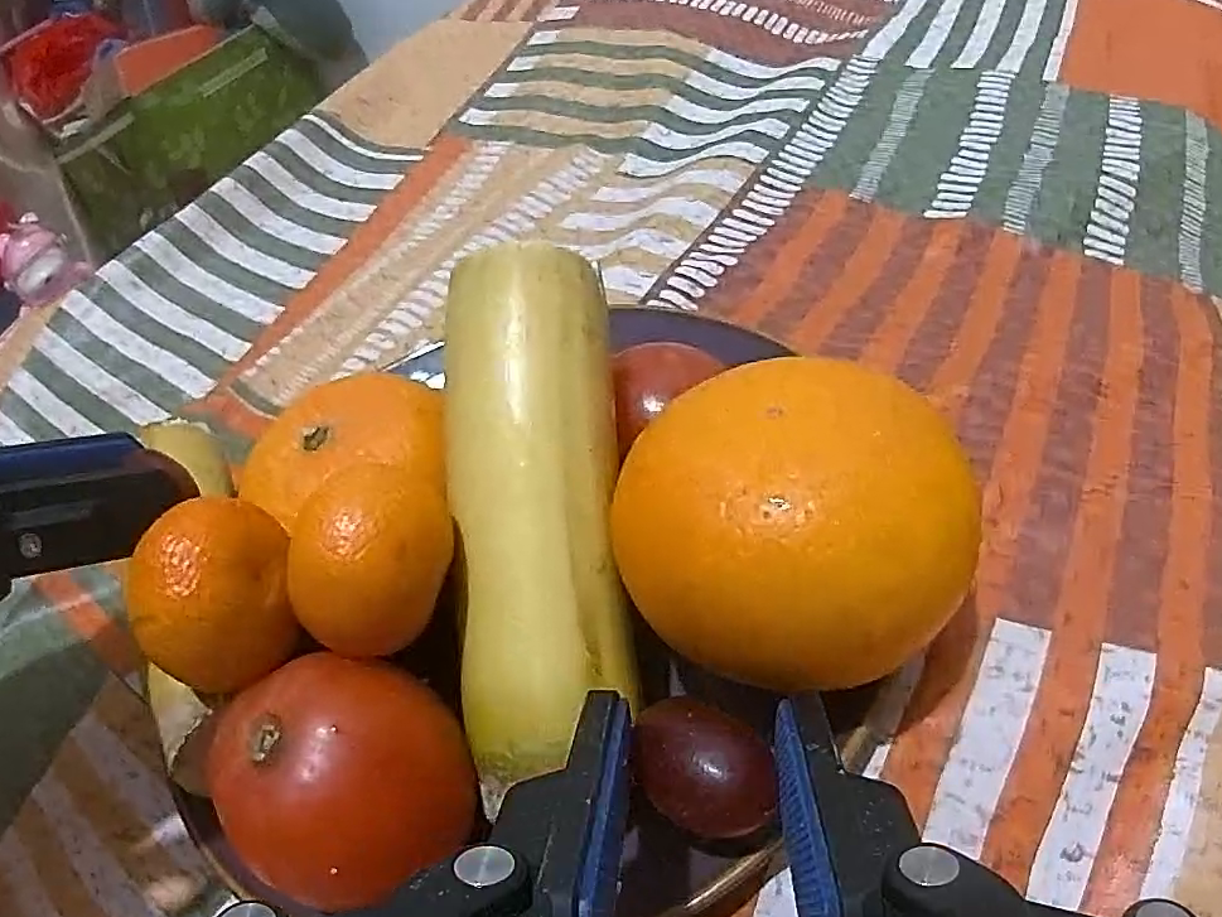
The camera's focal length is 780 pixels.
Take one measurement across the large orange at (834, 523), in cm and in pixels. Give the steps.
Actual span ~ 6.2 cm
Edges: (612, 523), (979, 523)
Span in pixels = 979 - 612 = 367 px
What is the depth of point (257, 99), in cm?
118.3
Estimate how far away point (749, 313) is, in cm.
24.9
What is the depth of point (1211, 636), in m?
0.145
